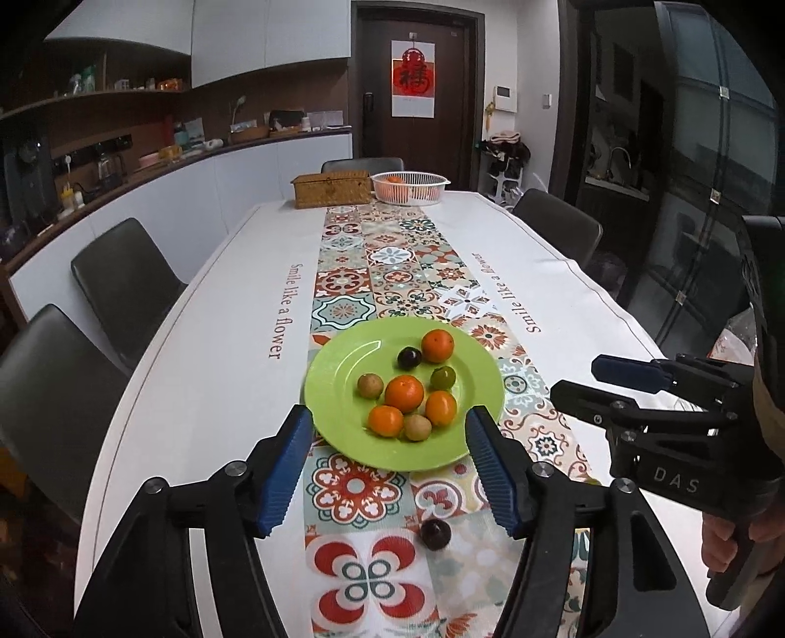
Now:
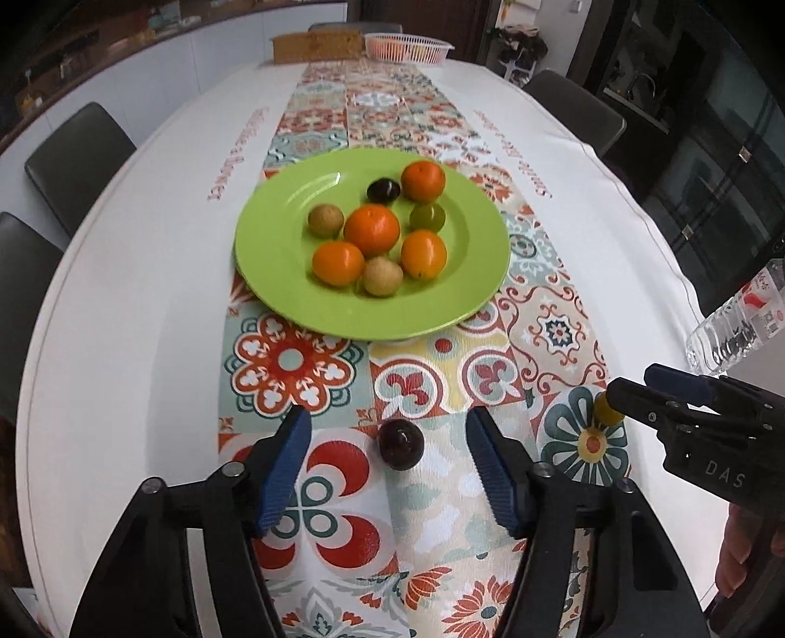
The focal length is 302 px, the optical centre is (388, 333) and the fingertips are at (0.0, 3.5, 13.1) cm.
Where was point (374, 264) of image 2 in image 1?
[410, 420]
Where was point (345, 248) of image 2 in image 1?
[390, 411]
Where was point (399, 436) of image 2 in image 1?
[434, 527]
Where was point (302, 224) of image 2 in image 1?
[352, 387]
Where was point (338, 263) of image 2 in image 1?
[386, 422]
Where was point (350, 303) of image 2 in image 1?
[394, 446]
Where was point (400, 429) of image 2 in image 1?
[434, 523]
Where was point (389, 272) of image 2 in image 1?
[420, 424]
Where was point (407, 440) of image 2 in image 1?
[439, 530]
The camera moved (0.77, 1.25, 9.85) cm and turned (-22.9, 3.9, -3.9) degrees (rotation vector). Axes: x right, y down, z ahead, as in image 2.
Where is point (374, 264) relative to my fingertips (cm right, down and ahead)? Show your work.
Same point in image 1: (410, 420)
Lens distortion: too large to triangulate
Depth by eye ≈ 18.7 cm
Right of the camera = (x - centre x) × depth / focal length = (374 - 388) × 18.7 / 302 = -0.9 cm
Down from the camera = (y - centre y) × depth / focal length = (264 - 333) × 18.7 / 302 = -4.3 cm
From the fingertips = (right, down, depth) - fingertips = (-0.9, -4.3, 18.7) - (0.0, 3.5, 13.1) = (-0.9, -7.8, 5.6) cm
Between the fingers? no
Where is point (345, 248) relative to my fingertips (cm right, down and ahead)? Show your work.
Same point in image 1: (390, 411)
Lens distortion: too large to triangulate
Depth by eye ≈ 18.9 cm
Right of the camera ≈ -2.8 cm
Down from the camera ≈ -5.5 cm
From the fingertips = (right, down, depth) - fingertips = (-2.8, -5.5, 18.9) - (0.0, 3.5, 13.1) = (-2.8, -9.0, 5.8) cm
Between the fingers? no
